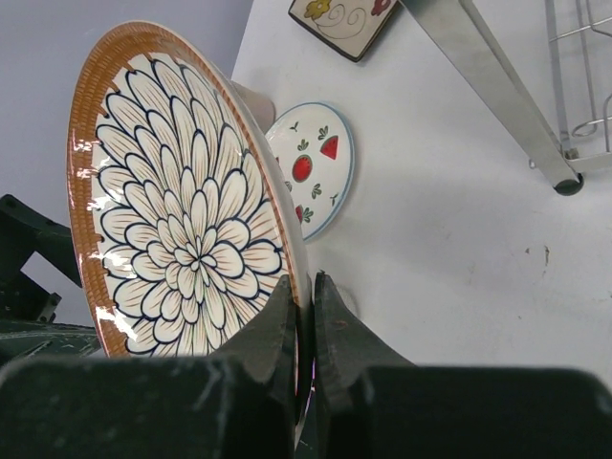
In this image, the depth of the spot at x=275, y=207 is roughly 12.0 cm.
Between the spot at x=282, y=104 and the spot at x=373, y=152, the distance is 21.7 cm.
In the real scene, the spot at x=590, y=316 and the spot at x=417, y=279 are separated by 15.9 cm, point to point.
